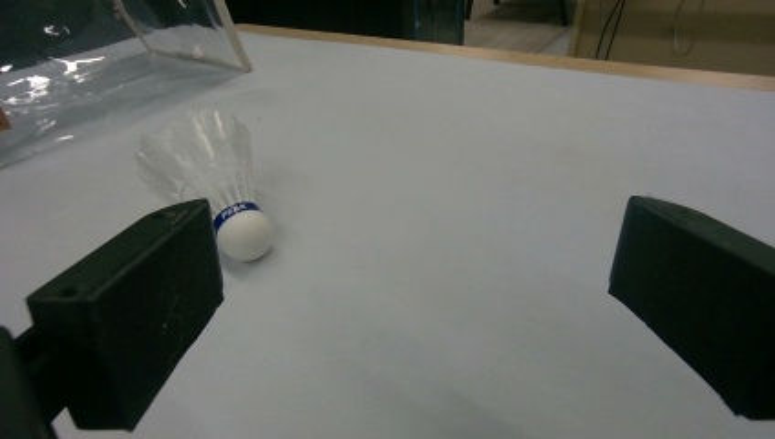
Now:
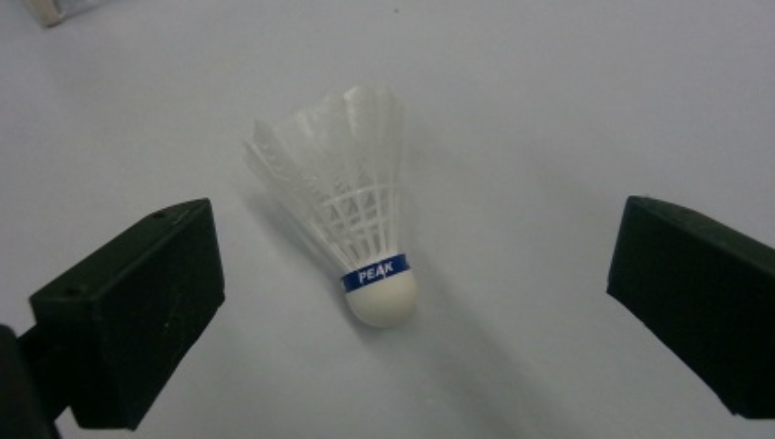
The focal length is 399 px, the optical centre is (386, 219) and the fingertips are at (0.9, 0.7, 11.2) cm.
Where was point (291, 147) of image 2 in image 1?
[165, 143]
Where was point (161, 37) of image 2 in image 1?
[83, 162]
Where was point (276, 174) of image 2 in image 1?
[158, 167]
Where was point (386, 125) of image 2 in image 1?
[232, 131]
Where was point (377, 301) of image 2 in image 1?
[237, 234]
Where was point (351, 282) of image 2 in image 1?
[218, 222]
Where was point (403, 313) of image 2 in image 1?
[259, 242]
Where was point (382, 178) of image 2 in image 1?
[233, 159]
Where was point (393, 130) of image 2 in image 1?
[239, 136]
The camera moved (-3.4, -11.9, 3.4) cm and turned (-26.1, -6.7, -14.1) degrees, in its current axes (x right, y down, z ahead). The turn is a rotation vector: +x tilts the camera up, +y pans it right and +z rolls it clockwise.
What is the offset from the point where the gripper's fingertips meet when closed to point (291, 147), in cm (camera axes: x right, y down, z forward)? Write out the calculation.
In image 1: (165, 143)
Lens distortion: small
With the camera's turn undone = (165, 143) rotated by (26.1, 6.7, 14.1) degrees = (230, -129)
Parallax in y = -129 - 147 = -276 px
Pixels from centre = -129 - 219 = -348 px
Depth = (focal length * move down - pixels from centre * move ahead) / parallax = (399 * (-11.9) - (-348) * 3.4) / (-276) = (-4748.1 - (-1183.2)) / (-276) = -3564.9 / (-276) = 12.9 cm
Right of the camera = (x - centre x) * depth / focal length = (291 - 386) * 12.9 / 399 = -3.1 cm
Down from the camera = (y - centre y) * depth / focal length = (147 - 219) * 12.9 / 399 = -2.3 cm
From the fingertips = (right, down, depth) - fingertips = (-3.1, -2.3, 12.9) - (0.9, 0.7, 11.2) = (-4.0, -3.0, 1.7) cm
Is that point where the fingertips would close? no
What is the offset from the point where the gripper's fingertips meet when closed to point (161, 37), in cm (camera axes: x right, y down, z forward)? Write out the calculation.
In image 1: (83, 162)
Lens distortion: small
With the camera's turn undone = (83, 162) rotated by (26.1, 6.7, 14.1) degrees = (141, -121)
Parallax in y = -121 - 37 = -158 px
Pixels from centre = -121 - 219 = -340 px
Depth = (focal length * move down - pixels from centre * move ahead) / parallax = (399 * (-11.9) - (-340) * 3.4) / (-158) = (-4748.1 - (-1156)) / (-158) = -3592.1 / (-158) = 22.7 cm
Right of the camera: about -13.0 cm
Down from the camera: about -10.5 cm
From the fingertips = (right, down, depth) - fingertips = (-13.0, -10.5, 22.7) - (0.9, 0.7, 11.2) = (-13.9, -11.2, 11.5) cm
Is that point where the fingertips would close? no
